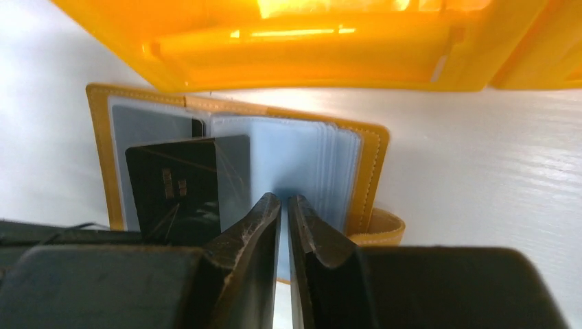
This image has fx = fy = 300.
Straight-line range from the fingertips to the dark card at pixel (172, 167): 5.5 cm.
